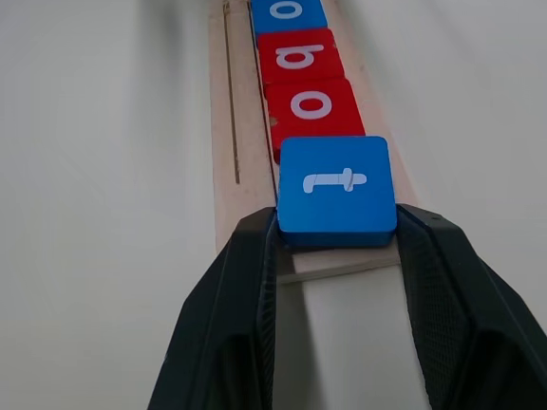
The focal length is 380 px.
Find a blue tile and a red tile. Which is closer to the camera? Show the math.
Blue tile: at (336, 193), depth ~ 9.6 cm
Red tile: at (311, 107), depth ~ 12.5 cm
Depths: 9.6 < 12.5
Closer to the camera: blue tile
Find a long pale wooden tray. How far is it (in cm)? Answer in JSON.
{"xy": [245, 173], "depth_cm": 12.4}
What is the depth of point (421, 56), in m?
0.17
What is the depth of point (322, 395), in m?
0.09
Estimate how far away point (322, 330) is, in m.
0.10
